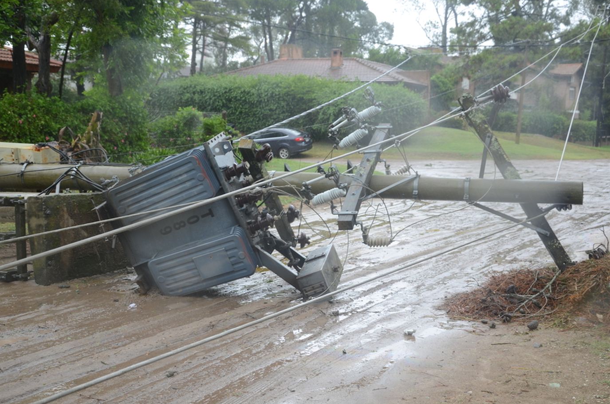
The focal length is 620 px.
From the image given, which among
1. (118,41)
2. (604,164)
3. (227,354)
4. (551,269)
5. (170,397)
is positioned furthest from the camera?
(604,164)

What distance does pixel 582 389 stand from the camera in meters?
5.28

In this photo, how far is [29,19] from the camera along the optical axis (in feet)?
75.9

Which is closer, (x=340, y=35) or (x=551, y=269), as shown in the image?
(x=551, y=269)

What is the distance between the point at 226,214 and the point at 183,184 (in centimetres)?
65

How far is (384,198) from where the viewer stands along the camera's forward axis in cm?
797

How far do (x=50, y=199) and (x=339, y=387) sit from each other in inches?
216

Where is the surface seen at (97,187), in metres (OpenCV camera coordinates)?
(-3.01, -0.21, 9.01)

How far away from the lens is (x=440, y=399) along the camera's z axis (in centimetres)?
516

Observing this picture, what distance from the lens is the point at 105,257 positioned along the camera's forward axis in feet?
31.4

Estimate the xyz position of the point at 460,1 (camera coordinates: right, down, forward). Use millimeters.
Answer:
(10342, -13348, 41259)

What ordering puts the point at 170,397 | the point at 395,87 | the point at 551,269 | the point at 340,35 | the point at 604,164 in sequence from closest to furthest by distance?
the point at 170,397 → the point at 551,269 → the point at 604,164 → the point at 395,87 → the point at 340,35

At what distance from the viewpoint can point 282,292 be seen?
8.57 metres

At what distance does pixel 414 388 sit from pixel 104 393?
267cm

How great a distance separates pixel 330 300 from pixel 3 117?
1362 centimetres

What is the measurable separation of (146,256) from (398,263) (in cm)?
404

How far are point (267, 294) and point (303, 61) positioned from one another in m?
42.6

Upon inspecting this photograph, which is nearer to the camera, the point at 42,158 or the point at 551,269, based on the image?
the point at 551,269

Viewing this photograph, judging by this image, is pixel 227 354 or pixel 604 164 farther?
pixel 604 164

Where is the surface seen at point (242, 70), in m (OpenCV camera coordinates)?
(-4.98, -10.48, 49.41)

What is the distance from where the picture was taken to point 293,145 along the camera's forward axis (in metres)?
29.5

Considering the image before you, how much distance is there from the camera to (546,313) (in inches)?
290

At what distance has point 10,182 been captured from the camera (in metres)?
10.8
